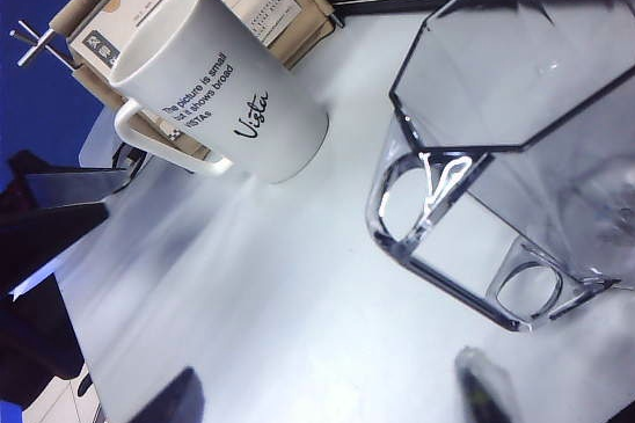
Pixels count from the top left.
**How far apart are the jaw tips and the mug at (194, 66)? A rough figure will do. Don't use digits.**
Twenty-four centimetres.

